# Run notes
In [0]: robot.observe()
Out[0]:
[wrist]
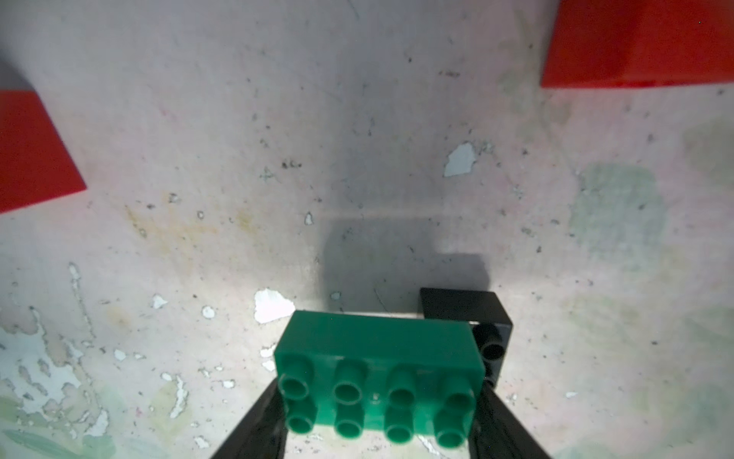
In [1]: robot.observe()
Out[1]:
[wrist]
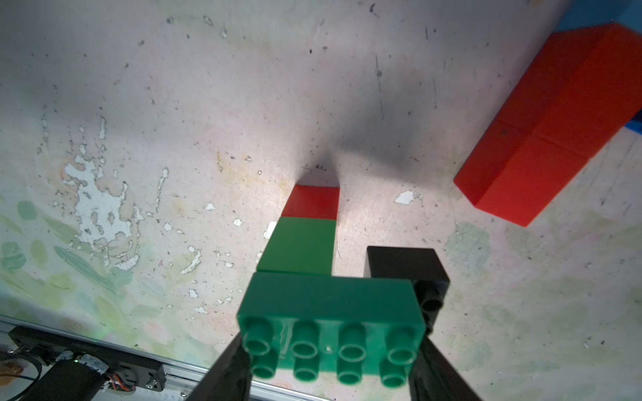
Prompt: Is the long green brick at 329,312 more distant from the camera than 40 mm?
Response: Yes

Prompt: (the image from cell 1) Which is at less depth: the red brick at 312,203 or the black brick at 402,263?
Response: Closer: the black brick

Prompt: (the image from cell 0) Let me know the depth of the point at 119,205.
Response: About 109 mm from the camera.

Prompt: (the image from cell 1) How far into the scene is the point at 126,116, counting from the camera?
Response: It's 153 mm away.

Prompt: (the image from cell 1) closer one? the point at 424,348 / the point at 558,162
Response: Should be the point at 424,348.

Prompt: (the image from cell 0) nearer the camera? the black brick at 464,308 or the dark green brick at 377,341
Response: The dark green brick, it seems.

